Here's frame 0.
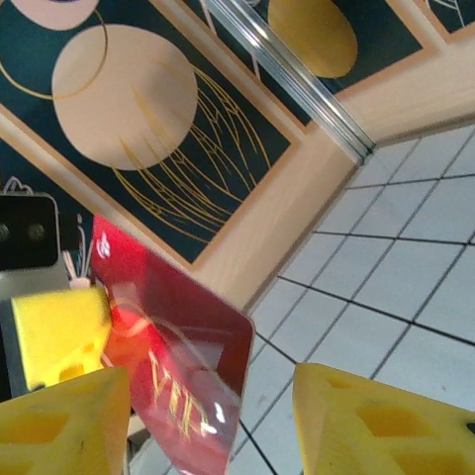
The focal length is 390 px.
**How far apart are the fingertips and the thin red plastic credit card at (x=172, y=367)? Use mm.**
Roughly 17 millimeters

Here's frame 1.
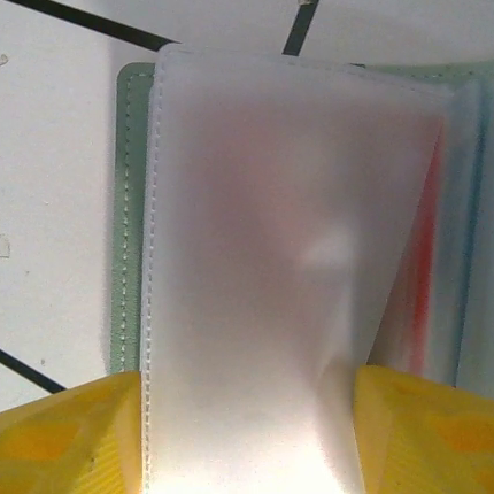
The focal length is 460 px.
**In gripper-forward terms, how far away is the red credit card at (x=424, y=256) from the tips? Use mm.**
Roughly 14 millimeters

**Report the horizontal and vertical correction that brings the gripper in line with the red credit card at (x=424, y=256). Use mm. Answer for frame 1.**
36 millimeters right, 24 millimeters up

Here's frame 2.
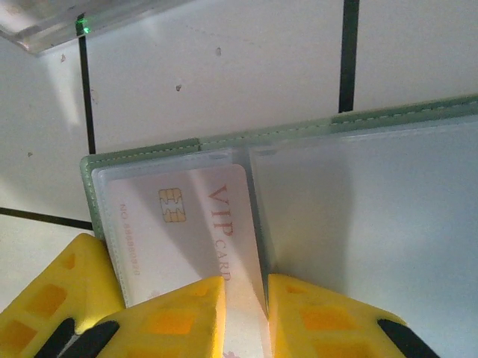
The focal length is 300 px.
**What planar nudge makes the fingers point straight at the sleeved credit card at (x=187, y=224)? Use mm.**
20 millimeters left, 13 millimeters up

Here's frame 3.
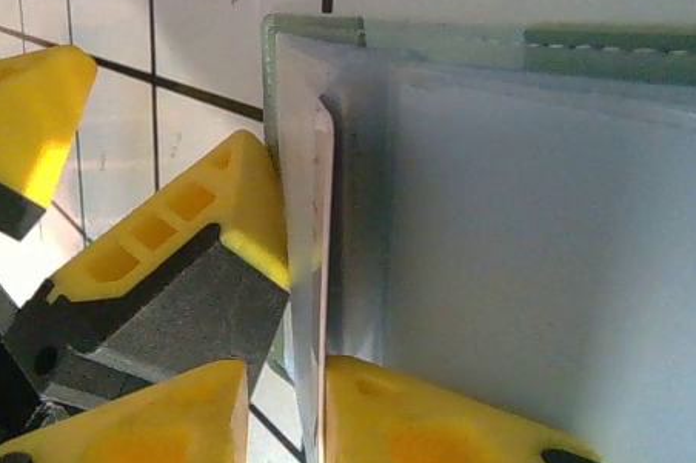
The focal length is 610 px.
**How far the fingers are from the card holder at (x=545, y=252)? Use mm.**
Roughly 48 millimeters

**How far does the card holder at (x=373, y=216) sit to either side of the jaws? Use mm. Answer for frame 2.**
34 millimeters right

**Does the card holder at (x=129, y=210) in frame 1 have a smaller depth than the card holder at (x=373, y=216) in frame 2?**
Nope

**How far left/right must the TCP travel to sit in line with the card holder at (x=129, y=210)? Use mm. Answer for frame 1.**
31 millimeters left

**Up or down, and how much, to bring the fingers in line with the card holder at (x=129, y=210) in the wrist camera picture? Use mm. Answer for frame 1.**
22 millimeters up

